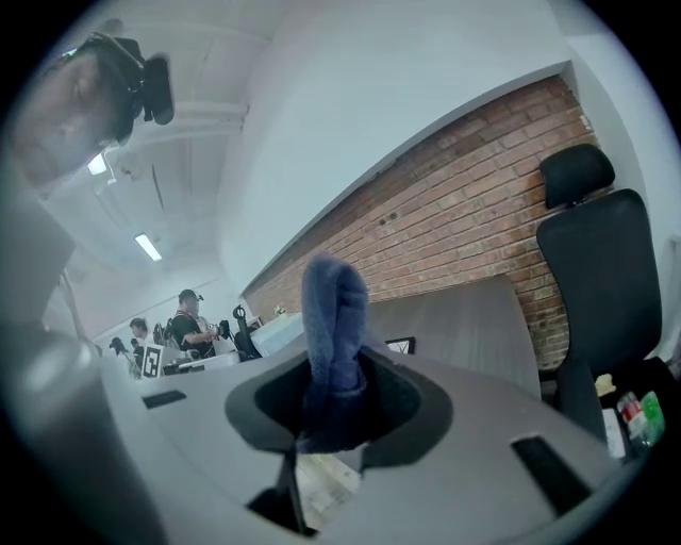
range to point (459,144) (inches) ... 19
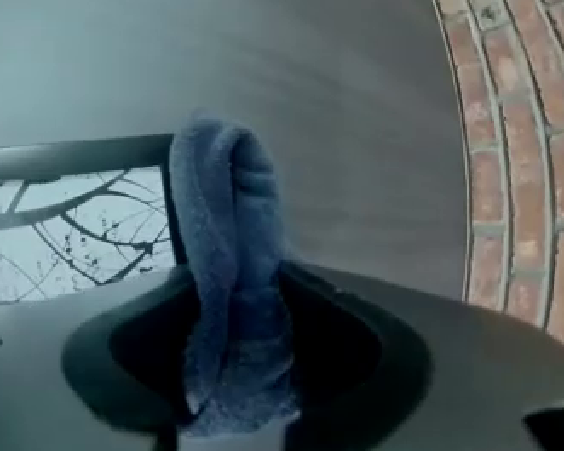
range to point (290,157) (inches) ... 7
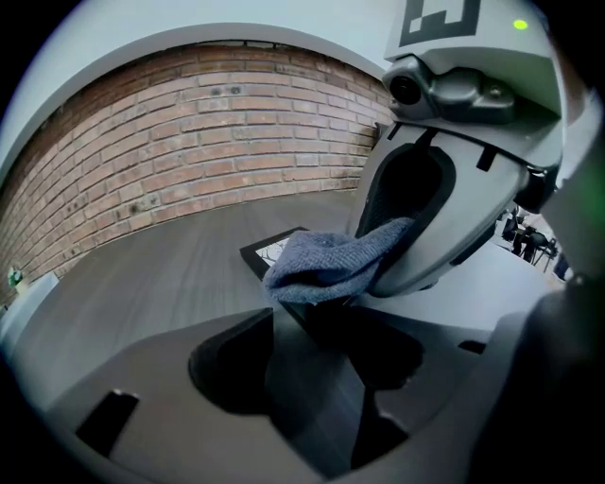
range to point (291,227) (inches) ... 11
